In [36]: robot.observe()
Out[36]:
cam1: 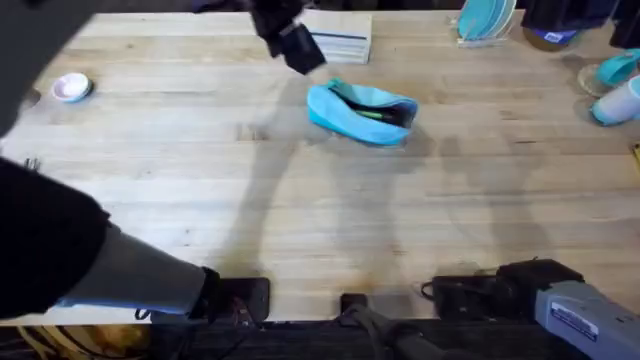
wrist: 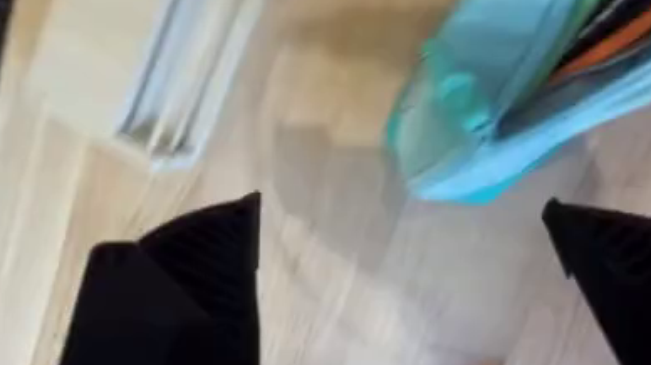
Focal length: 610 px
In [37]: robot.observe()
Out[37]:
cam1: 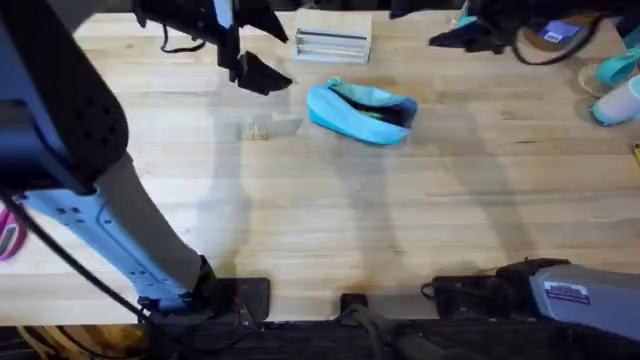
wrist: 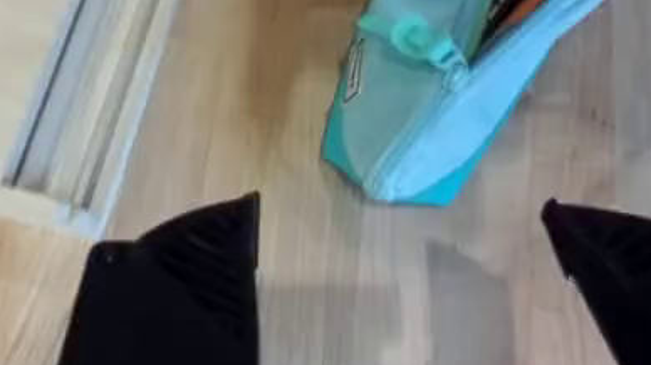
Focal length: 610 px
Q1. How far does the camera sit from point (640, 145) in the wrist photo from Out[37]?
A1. 36.8 centimeters

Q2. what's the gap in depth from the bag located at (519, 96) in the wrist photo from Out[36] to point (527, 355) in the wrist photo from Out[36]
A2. 9.4 centimeters

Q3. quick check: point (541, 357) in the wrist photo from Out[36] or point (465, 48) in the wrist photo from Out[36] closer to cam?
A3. Point (465, 48) in the wrist photo from Out[36]

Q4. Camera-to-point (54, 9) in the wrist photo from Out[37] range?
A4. 30.6 centimeters

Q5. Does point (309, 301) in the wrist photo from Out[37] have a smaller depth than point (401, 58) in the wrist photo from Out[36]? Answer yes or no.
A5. Yes

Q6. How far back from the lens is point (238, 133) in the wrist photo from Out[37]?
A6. 35.5 centimeters

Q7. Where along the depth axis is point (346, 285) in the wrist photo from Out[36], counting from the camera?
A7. 41.5 centimeters

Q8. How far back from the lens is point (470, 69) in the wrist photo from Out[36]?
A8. 31.1 centimeters

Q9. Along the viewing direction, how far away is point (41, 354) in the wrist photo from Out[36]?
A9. 46.4 centimeters

